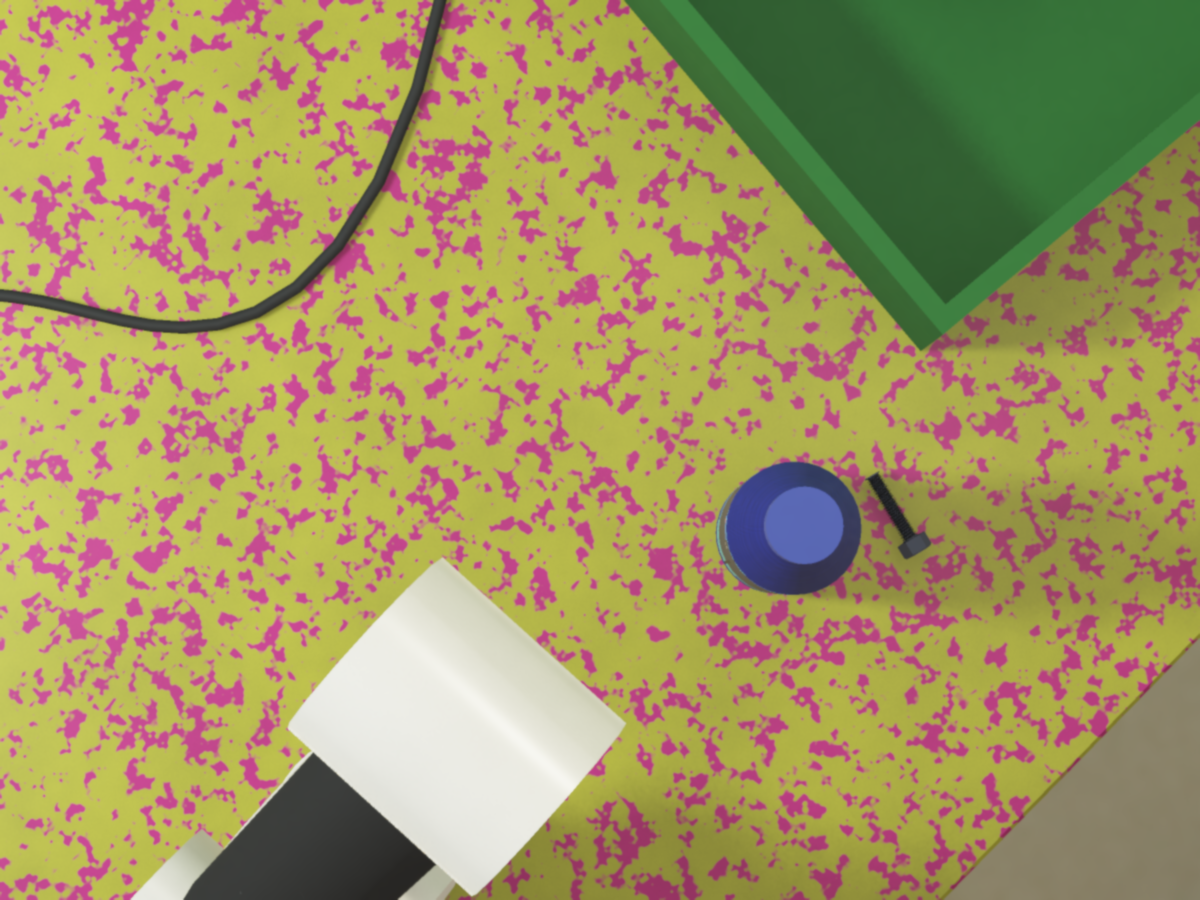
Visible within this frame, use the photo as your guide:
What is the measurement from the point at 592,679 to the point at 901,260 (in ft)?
0.779

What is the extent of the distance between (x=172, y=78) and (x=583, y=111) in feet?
0.626

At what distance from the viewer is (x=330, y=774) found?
2.374ft

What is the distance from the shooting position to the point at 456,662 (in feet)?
2.241

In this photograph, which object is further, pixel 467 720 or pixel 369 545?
pixel 369 545

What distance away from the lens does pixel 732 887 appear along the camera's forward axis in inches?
43.18

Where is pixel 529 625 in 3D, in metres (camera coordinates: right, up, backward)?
(-0.032, -0.080, -1.104)

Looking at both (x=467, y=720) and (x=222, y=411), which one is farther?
(x=222, y=411)

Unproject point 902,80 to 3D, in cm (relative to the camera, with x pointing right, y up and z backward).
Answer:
(13.9, 17.0, -111.4)

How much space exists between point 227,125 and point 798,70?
0.265 meters

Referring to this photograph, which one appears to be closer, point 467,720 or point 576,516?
point 467,720

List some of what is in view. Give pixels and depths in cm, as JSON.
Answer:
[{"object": "bolt", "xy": [898, 518], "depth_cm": 109.6}]

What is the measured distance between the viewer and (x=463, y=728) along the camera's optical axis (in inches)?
26.70

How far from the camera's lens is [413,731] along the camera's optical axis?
26.70 inches

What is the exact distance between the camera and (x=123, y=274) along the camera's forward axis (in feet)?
3.653

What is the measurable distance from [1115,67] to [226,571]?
469 millimetres

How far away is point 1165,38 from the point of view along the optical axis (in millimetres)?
1114

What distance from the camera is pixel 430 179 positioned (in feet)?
3.658
